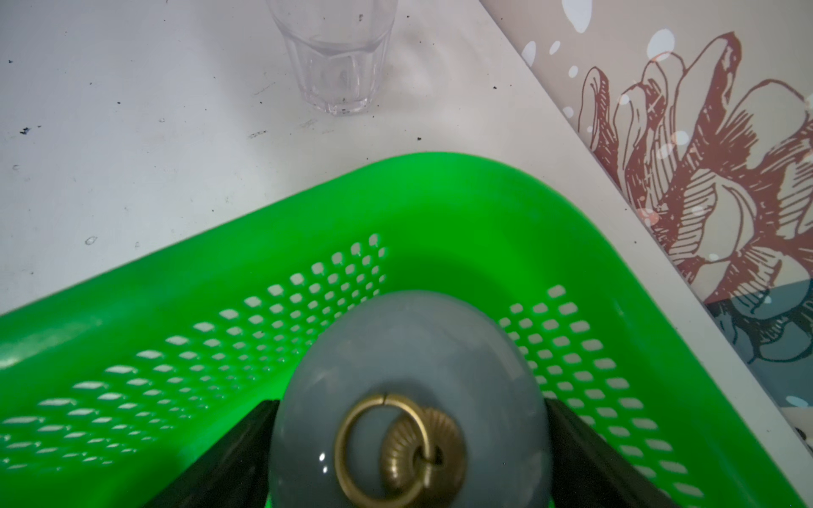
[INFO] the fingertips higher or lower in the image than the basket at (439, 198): Lower
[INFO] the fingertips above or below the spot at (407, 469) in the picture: Above
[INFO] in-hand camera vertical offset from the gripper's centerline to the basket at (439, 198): Up 2.3 in
